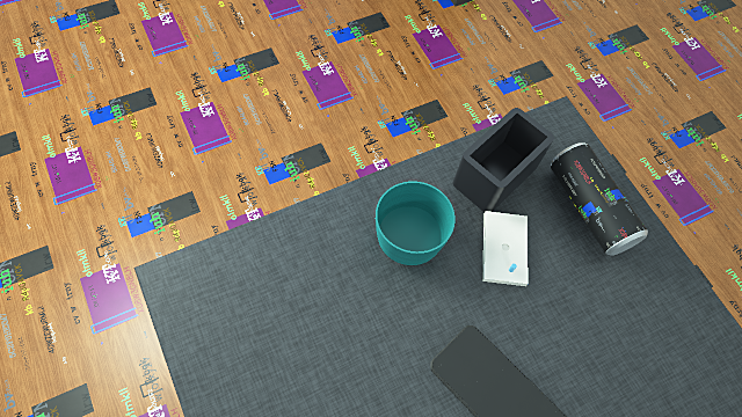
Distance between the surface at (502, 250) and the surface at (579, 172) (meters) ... 0.132
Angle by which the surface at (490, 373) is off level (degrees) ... 0
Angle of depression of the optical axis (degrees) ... 63
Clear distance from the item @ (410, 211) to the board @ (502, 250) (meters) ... 0.048
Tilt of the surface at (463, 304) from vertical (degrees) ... 90
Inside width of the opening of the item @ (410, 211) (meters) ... 0.086
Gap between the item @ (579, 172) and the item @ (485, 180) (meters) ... 0.012
